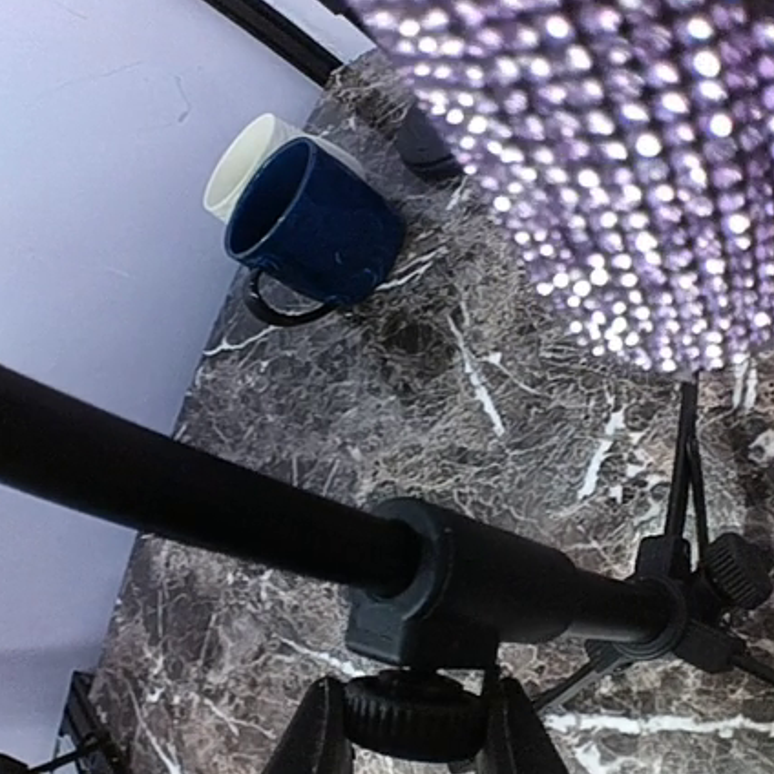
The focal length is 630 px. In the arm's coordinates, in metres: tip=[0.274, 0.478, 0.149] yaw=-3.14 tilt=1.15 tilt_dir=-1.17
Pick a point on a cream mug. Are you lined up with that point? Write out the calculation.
Cream mug: pixel (269, 132)
Going straight down, the gripper lands at: (414, 706)
Error right in the picture ≈ -0.178 m
Error up in the picture ≈ 0.372 m
Picture right, in the arm's axes = (cos(yaw), sin(yaw)) = (cos(-3.14), sin(-3.14)) = (-1.000, -0.002)
Picture up, in the arm's axes = (-sin(yaw), cos(yaw)) = (0.002, -1.000)
Move = error right × picture right + error up × picture up = -0.178 × (-1.000, -0.002) + 0.372 × (0.002, -1.000) = (0.179, -0.372) m
New position = tip + move = (0.274, 0.478) + (0.179, -0.372) = (0.453, 0.106) m
Length of the move = √(0.179² + (-0.372)²) = 0.413 m
Lined up (within 0.02 m)? 0.413 ≥ 0.02, so no
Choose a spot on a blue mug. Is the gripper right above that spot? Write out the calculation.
Blue mug: pixel (309, 227)
Going straight down, the gripper lands at: (414, 706)
Error right in the picture ≈ -0.138 m
Error up in the picture ≈ 0.257 m
Picture right, in the arm's axes = (cos(yaw), sin(yaw)) = (cos(-3.14), sin(-3.14)) = (-1.000, -0.002)
Picture up, in the arm's axes = (-sin(yaw), cos(yaw)) = (0.002, -1.000)
Move = error right × picture right + error up × picture up = -0.138 × (-1.000, -0.002) + 0.257 × (0.002, -1.000) = (0.139, -0.257) m
New position = tip + move = (0.274, 0.478) + (0.139, -0.257) = (0.413, 0.221) m
Length of the move = √(0.139² + (-0.257)²) = 0.292 m
Lined up (within 0.02 m)? 0.292 ≥ 0.02, so no
